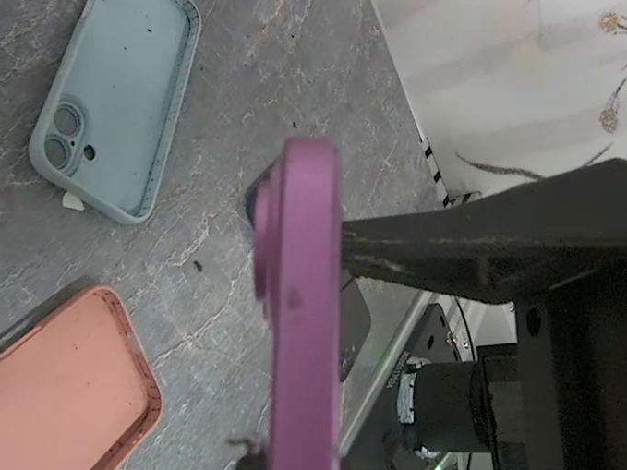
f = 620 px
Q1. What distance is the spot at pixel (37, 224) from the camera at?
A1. I'd estimate 11.6 in.

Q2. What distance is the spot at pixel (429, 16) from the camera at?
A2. I'd estimate 27.6 in.

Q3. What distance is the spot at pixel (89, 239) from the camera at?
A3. I'd estimate 12.4 in.

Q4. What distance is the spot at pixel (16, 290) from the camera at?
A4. I'd estimate 11.1 in.

